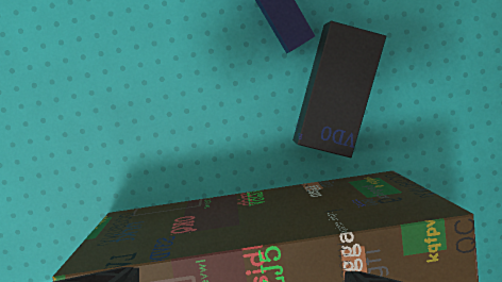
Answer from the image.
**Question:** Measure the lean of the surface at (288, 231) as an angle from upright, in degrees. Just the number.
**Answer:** 0

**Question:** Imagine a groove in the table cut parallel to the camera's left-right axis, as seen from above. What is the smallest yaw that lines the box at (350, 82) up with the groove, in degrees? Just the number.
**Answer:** 75

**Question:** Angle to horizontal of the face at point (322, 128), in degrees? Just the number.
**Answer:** 0

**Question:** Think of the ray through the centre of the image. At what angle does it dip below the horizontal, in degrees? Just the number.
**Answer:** 82

